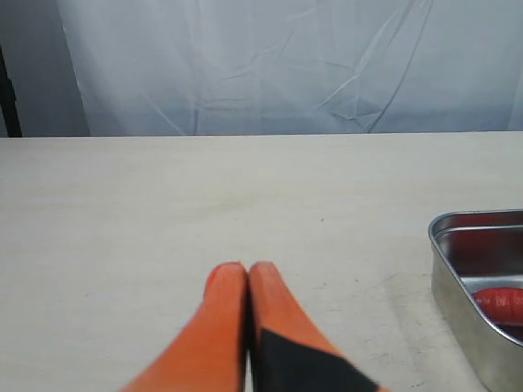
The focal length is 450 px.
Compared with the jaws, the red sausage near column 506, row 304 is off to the right.
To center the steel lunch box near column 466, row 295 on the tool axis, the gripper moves 14.2 cm right and 10.2 cm down.
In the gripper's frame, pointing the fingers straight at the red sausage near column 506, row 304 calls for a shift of 19.7 cm right and 13.9 cm down.
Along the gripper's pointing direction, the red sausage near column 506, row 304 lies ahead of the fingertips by 19.0 cm.
